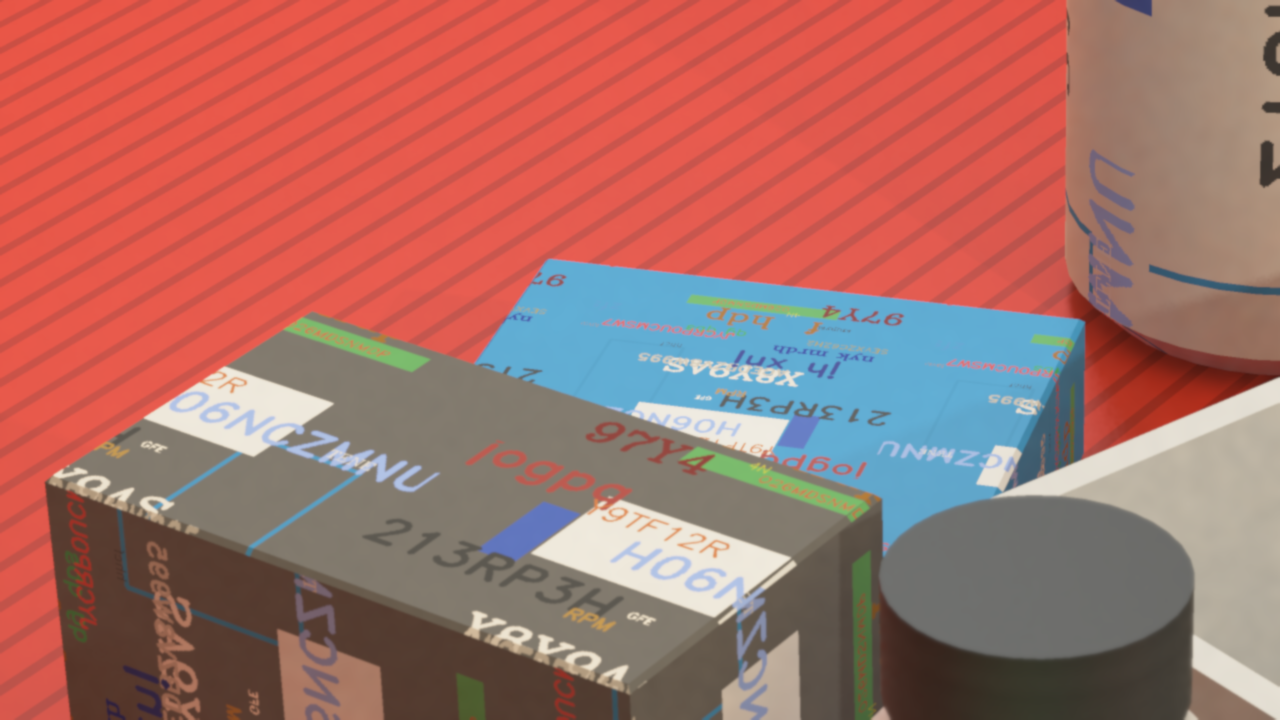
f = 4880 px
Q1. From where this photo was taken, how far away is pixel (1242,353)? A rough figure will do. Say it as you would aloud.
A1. seventy-eight centimetres

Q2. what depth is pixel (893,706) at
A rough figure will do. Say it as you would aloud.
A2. forty-seven centimetres

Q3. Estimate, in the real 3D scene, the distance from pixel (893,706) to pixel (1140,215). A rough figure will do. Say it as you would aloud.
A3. thirty-two centimetres

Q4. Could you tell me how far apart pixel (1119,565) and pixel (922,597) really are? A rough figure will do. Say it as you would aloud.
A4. two centimetres

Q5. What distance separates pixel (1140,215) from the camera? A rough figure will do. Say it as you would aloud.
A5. seventy-eight centimetres

